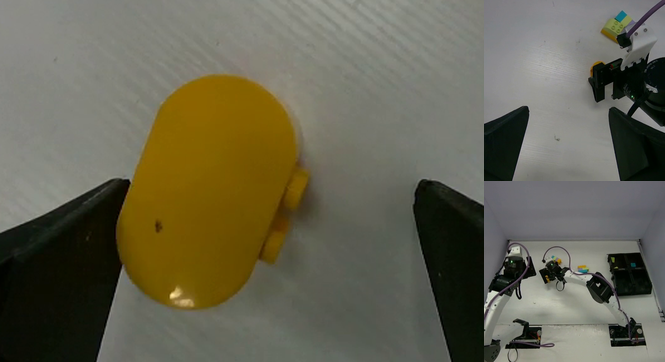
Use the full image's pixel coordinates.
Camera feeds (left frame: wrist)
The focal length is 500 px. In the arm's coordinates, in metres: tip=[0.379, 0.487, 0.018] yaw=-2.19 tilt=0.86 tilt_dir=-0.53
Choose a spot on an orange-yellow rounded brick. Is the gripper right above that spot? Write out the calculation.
Orange-yellow rounded brick: at (208, 189)
Where the gripper would land: (271, 191)
Gap right in the picture ≈ -0.012 m
Gap up in the picture ≈ 0.004 m
Picture right, in the arm's axes = (cos(yaw), sin(yaw)) = (cos(-2.19), sin(-2.19)) = (-0.580, -0.814)
Picture up, in the arm's axes = (-sin(yaw), cos(yaw)) = (0.814, -0.580)
Move = gap right * picture right + gap up * picture up = -0.012 * (-0.580, -0.814) + 0.004 * (0.814, -0.580) = (0.010, 0.007) m
Target = tip + move = (0.379, 0.487) + (0.010, 0.007) = (0.389, 0.494) m
Distance to move = sqrt(0.010^2 + 0.007^2) = 0.012 m
Lined up (within 0.02 m)? 0.012 < 0.02, so yes
